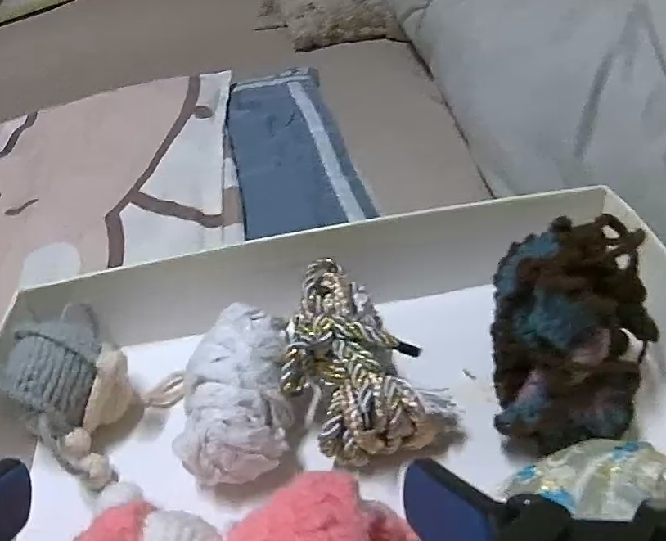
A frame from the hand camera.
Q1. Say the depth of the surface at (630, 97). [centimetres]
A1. Looks like 30.6 centimetres.

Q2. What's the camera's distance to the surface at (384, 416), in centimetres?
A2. It's roughly 22.4 centimetres from the lens.

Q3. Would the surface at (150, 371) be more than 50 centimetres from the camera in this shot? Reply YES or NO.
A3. NO.

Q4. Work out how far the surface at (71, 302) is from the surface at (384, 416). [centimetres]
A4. 16.8 centimetres

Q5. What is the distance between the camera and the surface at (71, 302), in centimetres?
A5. Estimated at 28.7 centimetres.

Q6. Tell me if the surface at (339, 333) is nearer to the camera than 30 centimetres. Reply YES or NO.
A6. YES.

